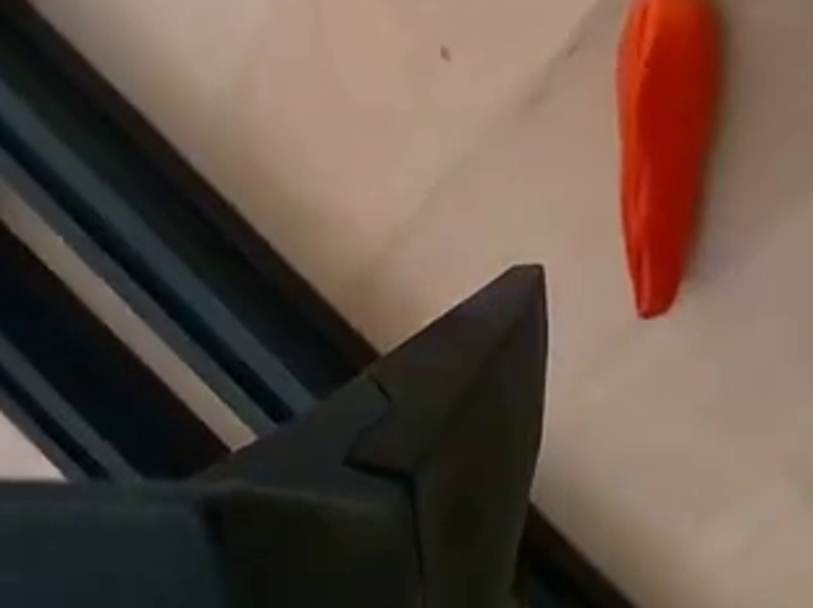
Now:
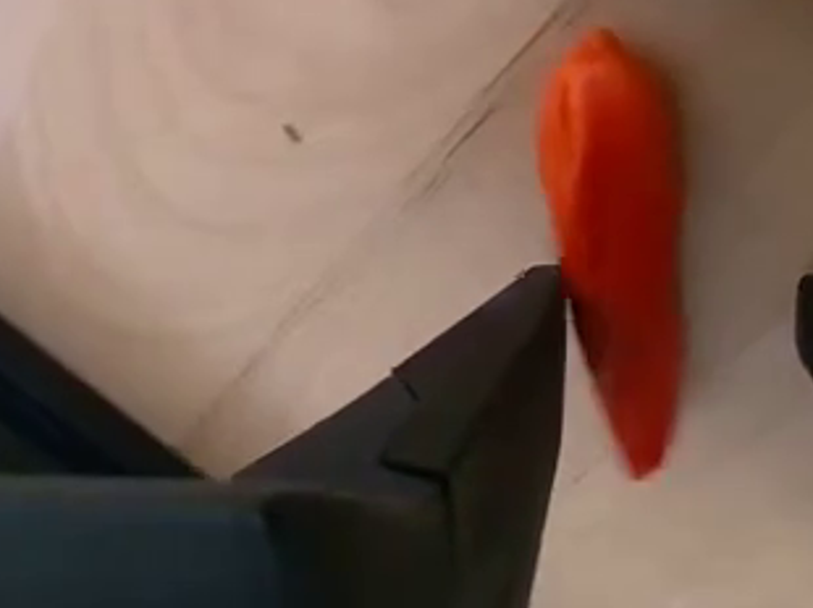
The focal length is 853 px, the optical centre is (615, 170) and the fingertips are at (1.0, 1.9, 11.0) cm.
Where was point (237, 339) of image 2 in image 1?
[390, 217]
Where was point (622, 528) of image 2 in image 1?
[629, 362]
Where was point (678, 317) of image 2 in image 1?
[699, 198]
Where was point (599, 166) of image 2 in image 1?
[654, 76]
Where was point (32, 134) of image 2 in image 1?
[264, 61]
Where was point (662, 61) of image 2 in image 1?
out of view
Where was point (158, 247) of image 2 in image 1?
[342, 145]
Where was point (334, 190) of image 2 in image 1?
[470, 97]
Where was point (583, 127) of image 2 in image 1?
[649, 47]
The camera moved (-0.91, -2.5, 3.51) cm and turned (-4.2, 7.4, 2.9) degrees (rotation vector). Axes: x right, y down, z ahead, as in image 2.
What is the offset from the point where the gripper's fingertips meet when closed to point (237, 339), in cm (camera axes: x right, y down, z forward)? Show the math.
Same point in image 1: (390, 217)
Lens distortion: small
Corrected for the turn = (390, 217) rotated by (4.2, -7.4, -2.9) degrees = (269, 170)
Disparity in y = 170 - 339 = -169 px
Pixels from centre = 170 - 170 = 0 px
Depth = (focal length * move down - pixels from centre * move ahead) / disparity = (853 * (-2.5) - 0 * 3.51) / (-169) = (-2132.5 - 0) / (-169) = -2132.5 / (-169) = 12.6 cm
Right of the camera = (x - centre x) * depth / focal length = (237 - 615) * 12.6 / 853 = -5.6 cm
Down from the camera = (y - centre y) * depth / focal length = (339 - 170) * 12.6 / 853 = 2.5 cm
From the fingertips = (right, down, depth) - fingertips = (-5.6, 2.5, 12.6) - (1.0, 1.9, 11.0) = (-6.6, 0.6, 1.6) cm
Between the fingers? no
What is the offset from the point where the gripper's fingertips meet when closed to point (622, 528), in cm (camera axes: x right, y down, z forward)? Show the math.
Same point in image 1: (629, 362)
Lens distortion: small
Corrected for the turn = (629, 362) rotated by (4.2, -7.4, -2.9) degrees = (527, 300)
Disparity in y = 300 - 528 = -228 px
Pixels from centre = 300 - 170 = 130 px
Depth = (focal length * move down - pixels from centre * move ahead) / disparity = (853 * (-2.5) - 130 * 3.51) / (-228) = (-2132.5 - 456.3) / (-228) = -2588.8 / (-228) = 11.4 cm
Right of the camera = (x - centre x) * depth / focal length = (622 - 615) * 11.4 / 853 = 0.1 cm
Down from the camera = (y - centre y) * depth / focal length = (528 - 170) * 11.4 / 853 = 4.8 cm
From the fingertips = (right, down, depth) - fingertips = (0.1, 4.8, 11.4) - (1.0, 1.9, 11.0) = (-0.9, 2.9, 0.4) cm
Between the fingers? no
